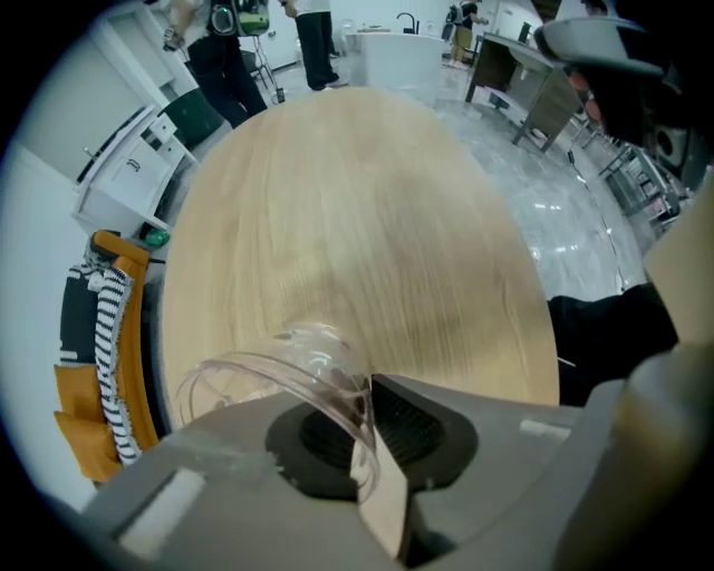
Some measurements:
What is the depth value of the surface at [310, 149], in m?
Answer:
around 0.197 m
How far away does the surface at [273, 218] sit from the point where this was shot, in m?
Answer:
around 0.177 m
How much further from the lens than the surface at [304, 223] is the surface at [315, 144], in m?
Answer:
around 0.028 m
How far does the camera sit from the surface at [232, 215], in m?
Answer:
around 0.186 m
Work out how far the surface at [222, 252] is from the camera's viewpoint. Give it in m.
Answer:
around 0.176 m
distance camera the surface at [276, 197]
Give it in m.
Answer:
around 0.183 m
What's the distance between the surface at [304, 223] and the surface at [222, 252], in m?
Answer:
around 0.116 m
